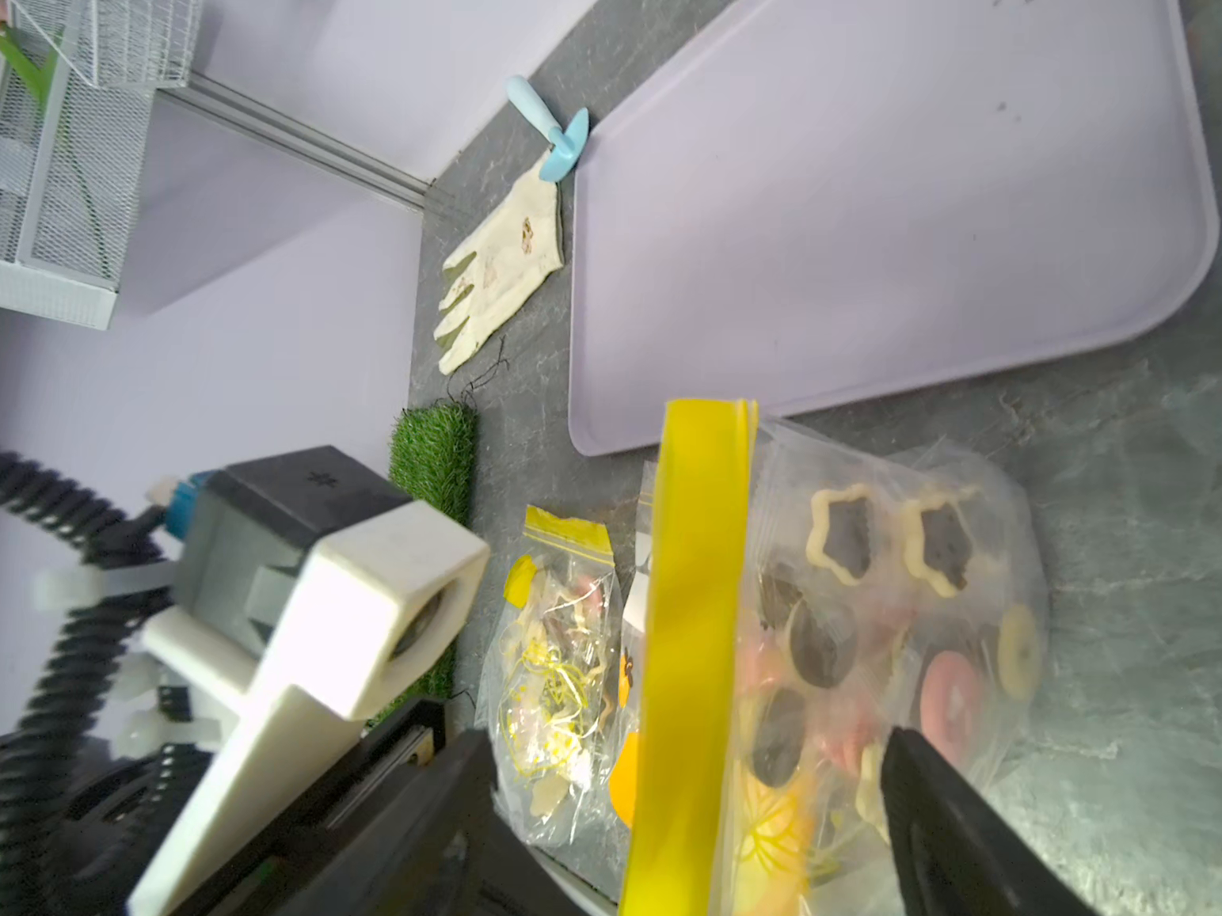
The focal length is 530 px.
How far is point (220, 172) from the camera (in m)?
0.659
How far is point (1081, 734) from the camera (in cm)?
20.2
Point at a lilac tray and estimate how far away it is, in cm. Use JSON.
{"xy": [893, 195], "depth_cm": 27.5}
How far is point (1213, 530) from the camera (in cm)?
18.3
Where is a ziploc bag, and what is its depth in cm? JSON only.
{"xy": [550, 658], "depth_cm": 37.4}
